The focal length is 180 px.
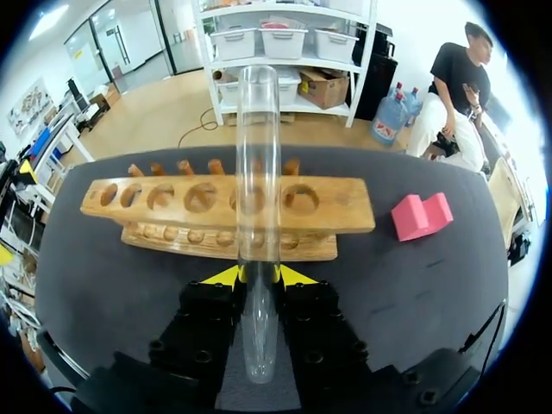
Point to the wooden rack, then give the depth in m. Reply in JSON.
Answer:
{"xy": [224, 208], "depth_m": 0.102}

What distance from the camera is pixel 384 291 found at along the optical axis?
142 millimetres

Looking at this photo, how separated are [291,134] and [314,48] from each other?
2.412 ft

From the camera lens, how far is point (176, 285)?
15.5 centimetres

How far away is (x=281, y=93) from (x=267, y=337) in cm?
142.7

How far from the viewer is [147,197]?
0.354 feet

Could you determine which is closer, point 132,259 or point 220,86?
point 132,259

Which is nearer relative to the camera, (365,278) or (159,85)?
(365,278)

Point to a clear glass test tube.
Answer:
[259,172]

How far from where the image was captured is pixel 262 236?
8.9 cm

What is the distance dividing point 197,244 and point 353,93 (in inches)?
61.58

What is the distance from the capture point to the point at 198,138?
1.428 meters

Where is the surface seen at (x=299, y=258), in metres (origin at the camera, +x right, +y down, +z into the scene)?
(0.032, 0.053, 0.160)

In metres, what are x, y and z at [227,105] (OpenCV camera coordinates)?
(-0.305, -0.780, 1.337)

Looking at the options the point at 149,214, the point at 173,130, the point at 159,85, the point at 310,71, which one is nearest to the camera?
the point at 149,214

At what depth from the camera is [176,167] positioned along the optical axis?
0.230 m

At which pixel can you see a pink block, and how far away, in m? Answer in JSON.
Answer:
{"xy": [420, 216], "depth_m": 0.141}

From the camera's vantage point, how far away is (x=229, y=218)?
9.9 centimetres

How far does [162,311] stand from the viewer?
13.9cm

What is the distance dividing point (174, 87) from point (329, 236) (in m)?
2.932
